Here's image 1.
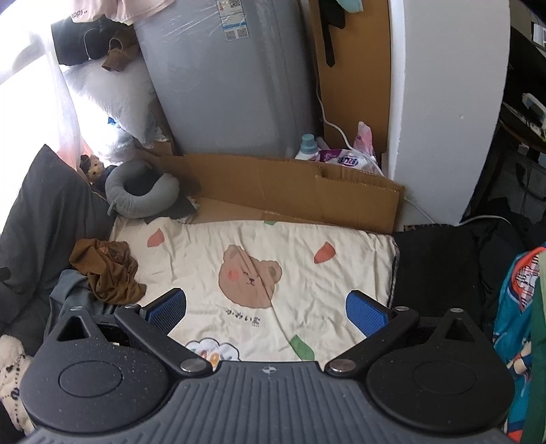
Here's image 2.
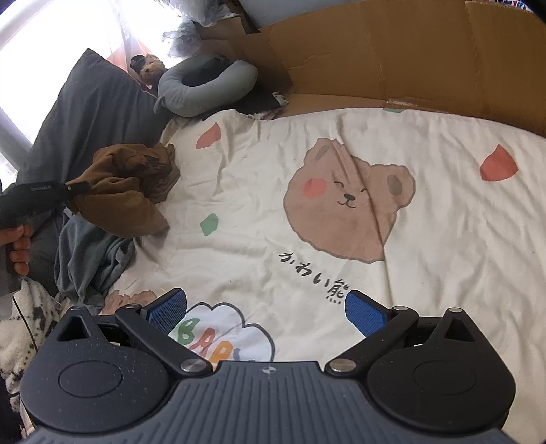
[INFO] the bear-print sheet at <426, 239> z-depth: 0.238 meters
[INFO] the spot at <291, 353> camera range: 0.235 meters
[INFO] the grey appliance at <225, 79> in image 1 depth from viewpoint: 0.604 meters
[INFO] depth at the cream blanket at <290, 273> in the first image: 0.709 meters
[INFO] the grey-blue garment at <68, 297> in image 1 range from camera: 0.592 meters
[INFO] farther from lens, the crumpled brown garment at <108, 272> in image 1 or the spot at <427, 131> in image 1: the crumpled brown garment at <108, 272> in image 1
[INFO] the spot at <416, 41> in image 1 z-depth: 0.307 meters
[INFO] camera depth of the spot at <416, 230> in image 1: 0.606 meters
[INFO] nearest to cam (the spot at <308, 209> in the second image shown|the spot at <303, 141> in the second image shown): the spot at <308, 209> in the second image shown
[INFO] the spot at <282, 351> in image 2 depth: 0.241 meters
